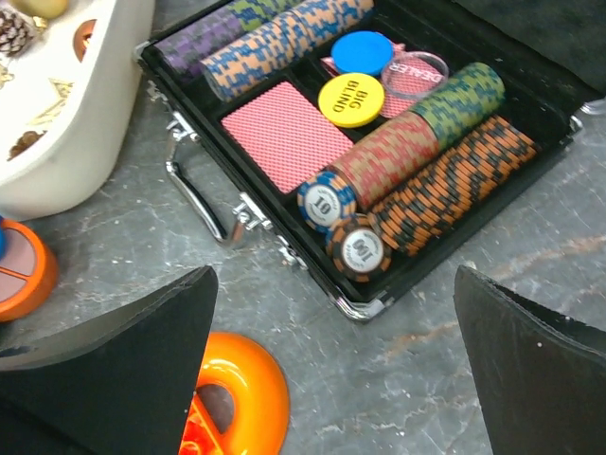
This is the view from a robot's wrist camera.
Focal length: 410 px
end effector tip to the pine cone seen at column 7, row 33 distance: 432 mm
